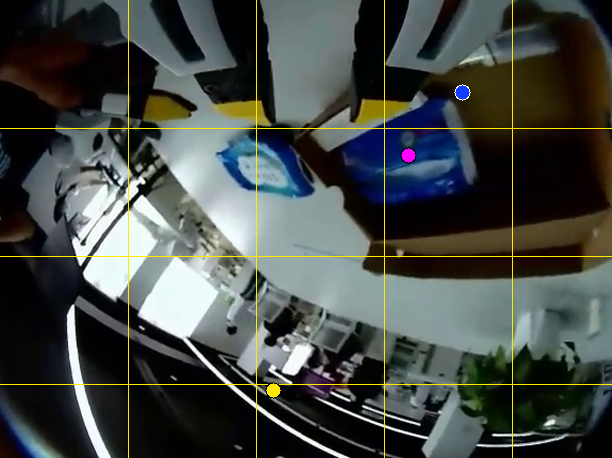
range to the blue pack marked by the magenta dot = 181 mm
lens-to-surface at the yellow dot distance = 5056 mm
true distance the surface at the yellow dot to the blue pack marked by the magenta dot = 6761 mm
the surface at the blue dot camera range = 145 mm
